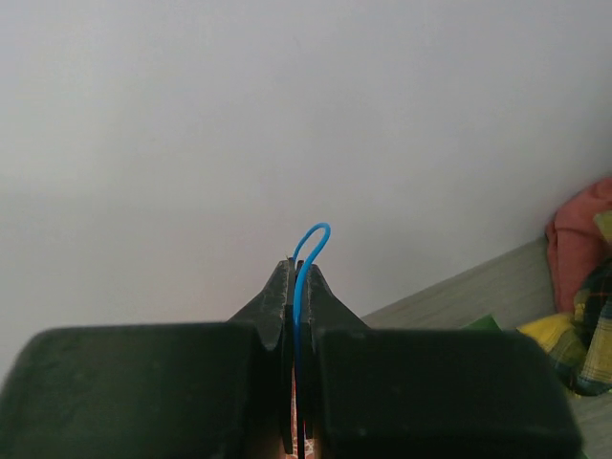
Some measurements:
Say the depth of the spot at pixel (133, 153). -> 307 millimeters
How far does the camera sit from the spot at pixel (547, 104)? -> 375 millimeters
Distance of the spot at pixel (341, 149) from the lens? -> 354 millimeters
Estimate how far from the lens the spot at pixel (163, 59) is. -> 264 millimeters
